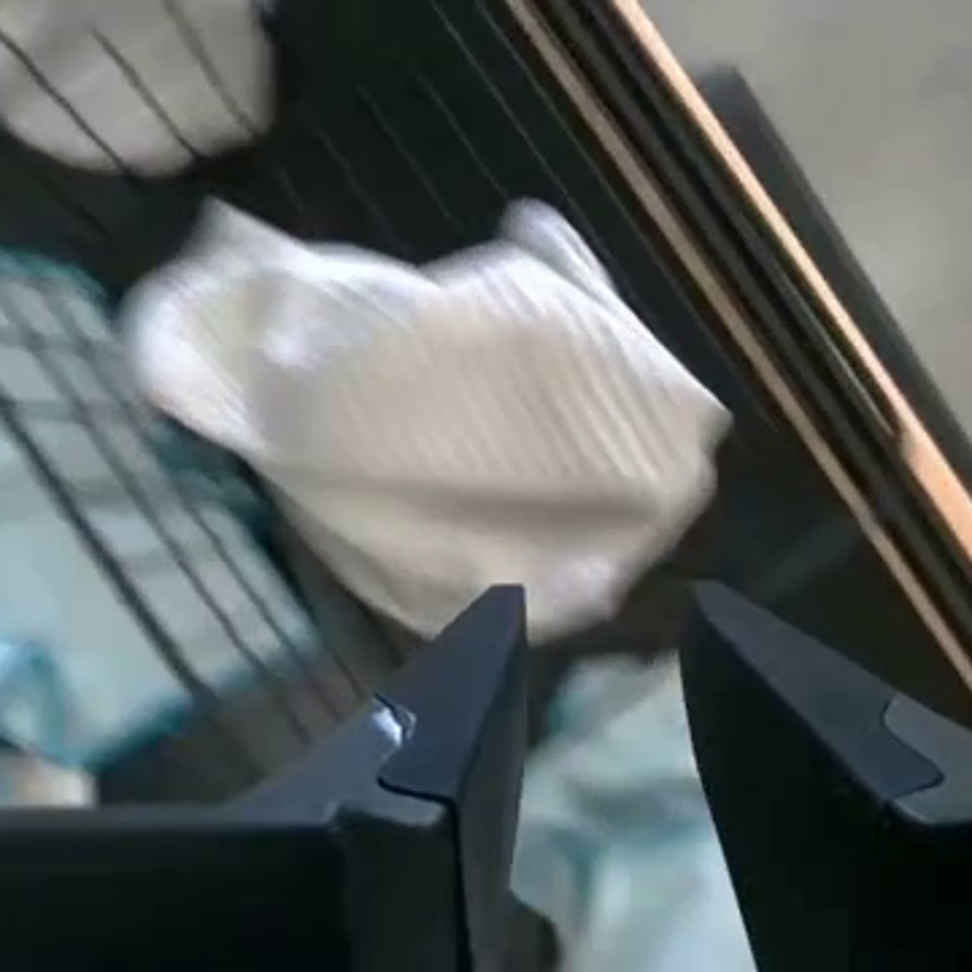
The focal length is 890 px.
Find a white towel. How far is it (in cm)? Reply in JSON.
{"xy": [476, 430], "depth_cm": 33.1}
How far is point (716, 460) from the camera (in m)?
0.394
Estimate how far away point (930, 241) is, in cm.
132.7
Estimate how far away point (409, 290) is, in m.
0.322
